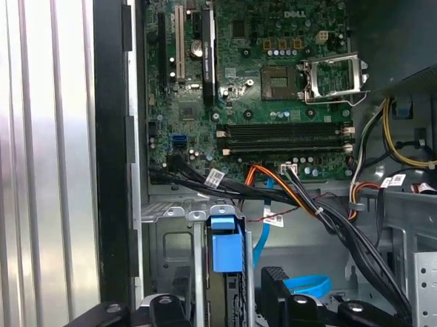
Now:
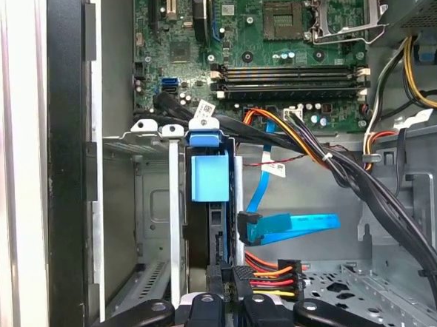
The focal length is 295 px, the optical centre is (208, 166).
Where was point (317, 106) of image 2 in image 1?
[309, 159]
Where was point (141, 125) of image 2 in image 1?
[171, 211]
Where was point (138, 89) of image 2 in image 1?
[152, 146]
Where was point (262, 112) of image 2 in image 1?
[263, 169]
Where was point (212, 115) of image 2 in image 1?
[222, 180]
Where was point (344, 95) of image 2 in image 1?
[333, 150]
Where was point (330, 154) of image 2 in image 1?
[321, 209]
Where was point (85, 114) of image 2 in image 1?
[128, 208]
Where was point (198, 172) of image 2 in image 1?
[218, 249]
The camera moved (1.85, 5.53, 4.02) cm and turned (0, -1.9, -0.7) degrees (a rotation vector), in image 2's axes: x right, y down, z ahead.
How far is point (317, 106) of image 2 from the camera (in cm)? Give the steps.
Match in image 1: (309, 159)
Lens distortion: small
Corrected for the turn = (309, 159) rotated by (0, 1.9, 0.7) degrees = (320, 160)
Shift in y = 160 - 106 = 54 px
Pixels from centre = 160 - 166 = -6 px
Depth = (focal length * move down - pixels from centre * move ahead) / shift = (295 * 5.53 - (-6) * 4.02) / 54 = (1631.35 - (-24.12)) / 54 = 1655.47 / 54 = 30.7 cm
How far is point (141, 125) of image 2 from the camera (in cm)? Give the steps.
Match in image 1: (171, 211)
Lens distortion: small
Corrected for the turn = (171, 211) rotated by (0, 1.9, 0.7) degrees = (180, 210)
Shift in y = 210 - 125 = 85 px
Pixels from centre = 210 - 166 = 44 px
Depth = (focal length * move down - pixels from centre * move ahead) / shift = (295 * 5.53 - 44 * 4.02) / 85 = (1631.35 - 176.88) / 85 = 1454.47 / 85 = 17.1 cm
